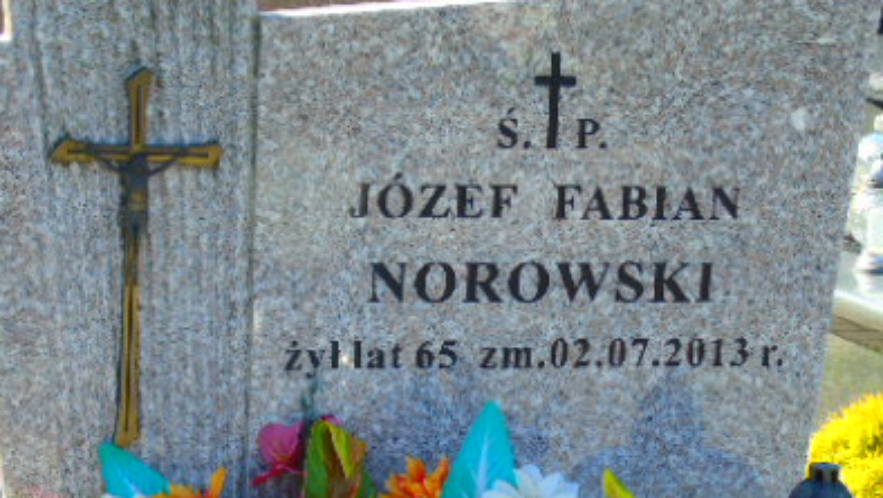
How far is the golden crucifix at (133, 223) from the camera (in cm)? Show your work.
Edge pixels: (207, 141), (118, 446)
True span ≈ 27.7 cm
Span in the image = √((207 - 118)² + (446 - 141)²) = 318 px
Focal length ≈ 2560 px
Depth = focal length · true span / span in the image = 2560 · 27.7 / 318 = 223.0 cm
